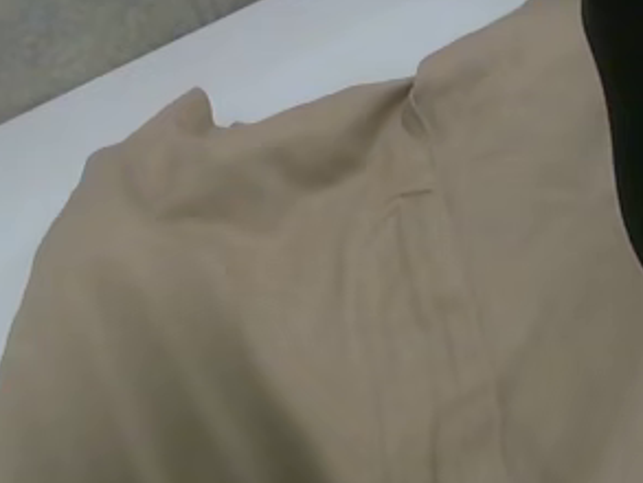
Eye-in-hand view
<question>Is the surface at (345, 71) more than 900 millimetres from where the picture was taken? Return JSON.</question>
<answer>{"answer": false}</answer>
<question>Is the surface at (14, 154) more than 390 millimetres from where the picture was taken? Return JSON.</question>
<answer>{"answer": true}</answer>
<question>Is the surface at (321, 16) more than 500 millimetres from where the picture was taken? Return JSON.</question>
<answer>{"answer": true}</answer>
<question>Is the surface at (20, 36) more than 500 millimetres from where the picture was taken? Return JSON.</question>
<answer>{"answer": true}</answer>
<question>Is the surface at (113, 73) more than 600 millimetres from where the picture was taken? Return JSON.</question>
<answer>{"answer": true}</answer>
<question>Is the surface at (367, 62) more than 1000 millimetres from where the picture was taken? Return JSON.</question>
<answer>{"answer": false}</answer>
